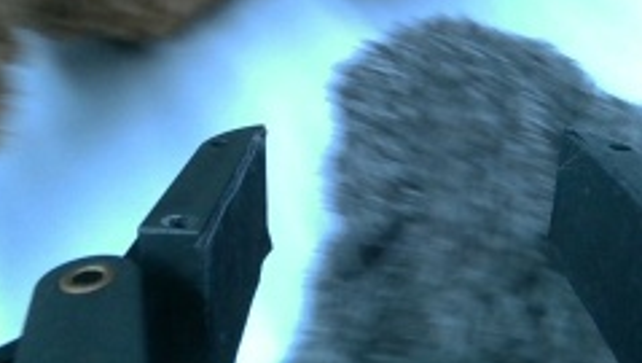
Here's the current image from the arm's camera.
How far into the scene is the grey cloth at (457, 154), counting from the camera (m)?
=> 0.150 m.
The spot at pixel (498, 221) and the spot at pixel (205, 49): which is further from the camera?
=> The spot at pixel (205, 49).
Quick sanity check: the spot at pixel (522, 194) more than 0.083 m out from the camera? Answer yes or no.
=> Yes.
Can you tell me whether the spot at pixel (560, 299) or the spot at pixel (213, 127) is closer to the camera?
=> The spot at pixel (560, 299).
